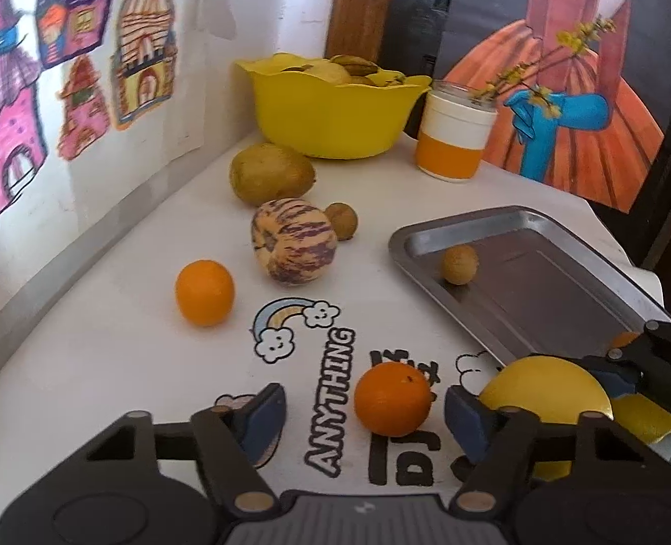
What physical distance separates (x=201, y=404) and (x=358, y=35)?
18.98 inches

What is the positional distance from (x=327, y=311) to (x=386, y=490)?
0.105 metres

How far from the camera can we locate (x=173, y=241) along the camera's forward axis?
0.242 meters

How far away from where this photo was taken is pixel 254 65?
1.230 ft

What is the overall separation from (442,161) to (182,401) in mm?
350

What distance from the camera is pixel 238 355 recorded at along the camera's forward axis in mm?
177

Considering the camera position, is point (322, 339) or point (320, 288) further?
point (320, 288)

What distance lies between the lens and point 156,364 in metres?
0.163

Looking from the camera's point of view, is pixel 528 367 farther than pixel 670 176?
No

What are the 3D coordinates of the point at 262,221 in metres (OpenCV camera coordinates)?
(-0.041, -0.029, 0.208)

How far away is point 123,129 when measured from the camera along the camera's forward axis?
205mm

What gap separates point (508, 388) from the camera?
0.416 feet

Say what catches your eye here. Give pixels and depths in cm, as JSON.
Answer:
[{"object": "orange", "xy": [393, 398], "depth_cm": 14.2}]

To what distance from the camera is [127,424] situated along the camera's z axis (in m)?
0.082

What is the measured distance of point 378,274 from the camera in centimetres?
24.5

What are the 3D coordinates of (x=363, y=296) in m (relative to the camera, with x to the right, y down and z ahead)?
(0.017, 0.014, 0.226)

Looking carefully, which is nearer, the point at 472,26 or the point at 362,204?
the point at 362,204

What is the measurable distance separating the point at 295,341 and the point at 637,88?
88.4 centimetres
